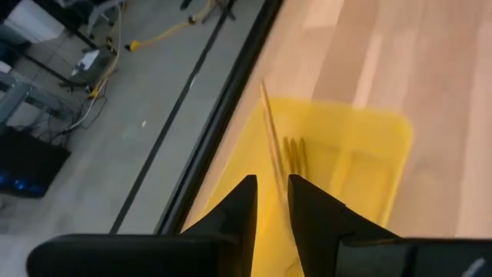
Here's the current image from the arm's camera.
Centering the tool tip on the yellow plastic tray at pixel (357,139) calls for a sideways translation of 8.8 centimetres to the right.
The fingertips would draw level with the yellow plastic tray after a forward move of 11.4 centimetres.
